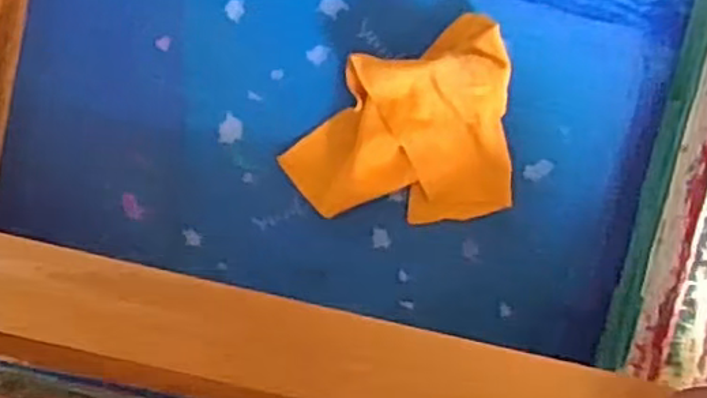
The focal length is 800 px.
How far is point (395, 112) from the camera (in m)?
0.443
